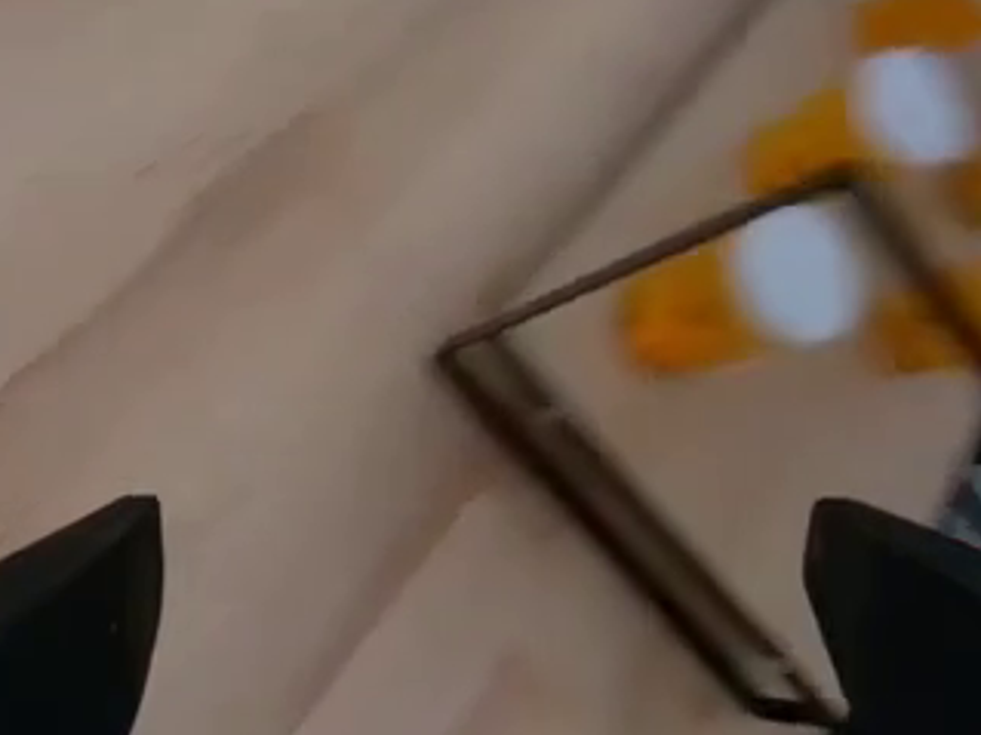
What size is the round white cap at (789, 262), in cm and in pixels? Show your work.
Actual size ≈ 4.3 cm
Edges: (766, 215), (828, 339)
Size in pixels = √((828 − 766)² + (339 − 215)²) = 139 px
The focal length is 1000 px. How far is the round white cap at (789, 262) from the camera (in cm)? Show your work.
Depth = focal length × actual size / size in pixels = 1000 × 4.3 / 139 = 30.9 cm
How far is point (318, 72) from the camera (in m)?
0.372
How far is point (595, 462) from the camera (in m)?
0.354
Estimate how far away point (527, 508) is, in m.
0.375
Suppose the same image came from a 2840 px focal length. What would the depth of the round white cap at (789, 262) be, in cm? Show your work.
Depth = focal length × actual size / size in pixels = 2840 × 4.3 / 139 = 87.9 cm
